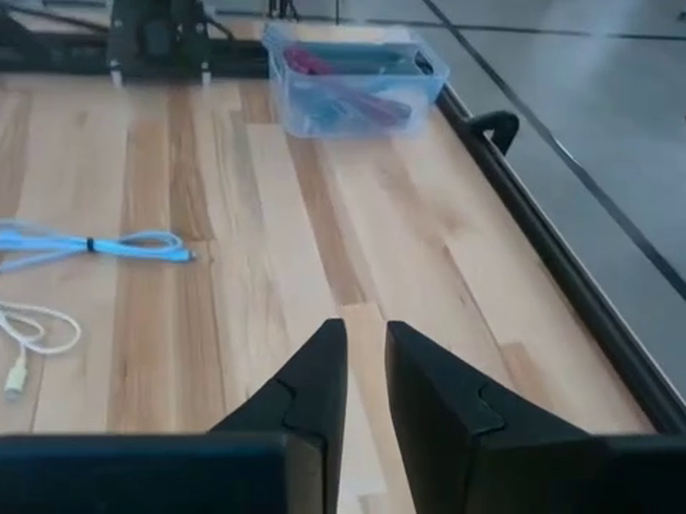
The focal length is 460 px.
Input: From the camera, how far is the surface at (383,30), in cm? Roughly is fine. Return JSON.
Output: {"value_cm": 78}
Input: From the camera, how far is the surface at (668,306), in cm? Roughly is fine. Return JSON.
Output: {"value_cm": 176}
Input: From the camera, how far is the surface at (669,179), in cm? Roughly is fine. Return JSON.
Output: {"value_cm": 236}
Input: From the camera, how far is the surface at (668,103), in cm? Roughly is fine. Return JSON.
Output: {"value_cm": 292}
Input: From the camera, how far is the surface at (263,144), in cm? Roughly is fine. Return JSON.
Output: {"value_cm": 52}
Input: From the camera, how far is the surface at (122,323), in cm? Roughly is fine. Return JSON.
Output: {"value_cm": 35}
